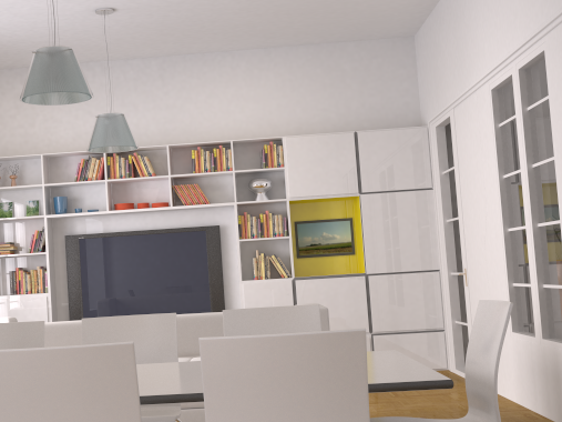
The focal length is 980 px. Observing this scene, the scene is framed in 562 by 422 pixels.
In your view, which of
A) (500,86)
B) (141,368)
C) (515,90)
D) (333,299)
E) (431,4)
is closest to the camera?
(141,368)

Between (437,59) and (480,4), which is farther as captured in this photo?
(437,59)

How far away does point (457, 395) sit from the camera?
8.21m

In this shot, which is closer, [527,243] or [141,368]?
[141,368]

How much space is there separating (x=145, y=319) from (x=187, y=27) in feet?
17.0

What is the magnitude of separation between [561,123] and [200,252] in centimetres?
500

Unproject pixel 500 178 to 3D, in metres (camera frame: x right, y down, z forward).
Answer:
(1.65, -0.25, 7.71)

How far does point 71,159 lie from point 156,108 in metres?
1.08

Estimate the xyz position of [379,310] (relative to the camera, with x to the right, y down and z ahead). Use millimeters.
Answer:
(989, 1007, 10169)

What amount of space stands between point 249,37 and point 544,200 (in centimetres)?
429

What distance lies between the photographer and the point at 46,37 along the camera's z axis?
936 cm

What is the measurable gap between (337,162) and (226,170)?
114cm

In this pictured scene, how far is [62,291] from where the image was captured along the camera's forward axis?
10.4 meters

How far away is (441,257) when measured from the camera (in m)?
10.0

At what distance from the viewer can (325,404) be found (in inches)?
112

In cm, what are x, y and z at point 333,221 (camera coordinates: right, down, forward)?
(54, 11, 1050)

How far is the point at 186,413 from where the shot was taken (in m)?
6.28

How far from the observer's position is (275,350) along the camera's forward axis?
2.78m

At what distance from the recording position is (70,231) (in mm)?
10403

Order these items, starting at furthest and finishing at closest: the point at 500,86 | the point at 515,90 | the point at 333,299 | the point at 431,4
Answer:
1. the point at 333,299
2. the point at 431,4
3. the point at 500,86
4. the point at 515,90

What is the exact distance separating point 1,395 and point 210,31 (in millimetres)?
7306

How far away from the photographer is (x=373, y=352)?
4361 millimetres

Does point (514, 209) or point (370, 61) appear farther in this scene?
point (370, 61)
